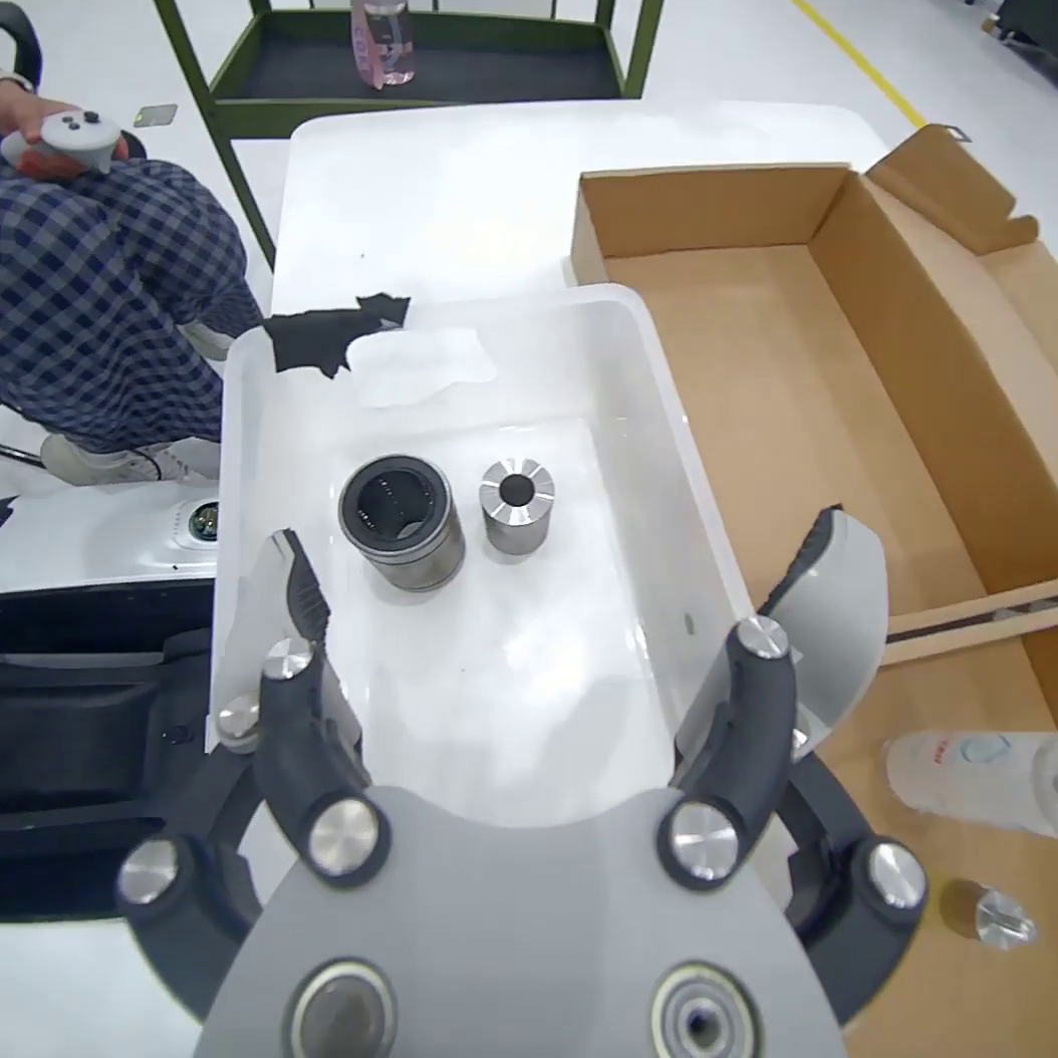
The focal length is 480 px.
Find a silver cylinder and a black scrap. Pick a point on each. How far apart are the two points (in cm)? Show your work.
Silver cylinder: pixel (517, 504), depth ≈ 24.2 cm
Black scrap: pixel (336, 334), depth ≈ 22.5 cm
Offset in the image plane ≈ 11.6 cm
Depth offset = 24.2 - 22.5 = 1.7 cm
Straight-line distance = sqrt(offset in the image plane^2 + depth offset^2) = sqrt(11.6^2 + 1.7^2) = 11.7 cm
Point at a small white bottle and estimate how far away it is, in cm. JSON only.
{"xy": [1016, 763], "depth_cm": 16.8}
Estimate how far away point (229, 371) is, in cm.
20.7
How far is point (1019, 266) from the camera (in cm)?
40.0
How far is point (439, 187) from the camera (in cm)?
40.5
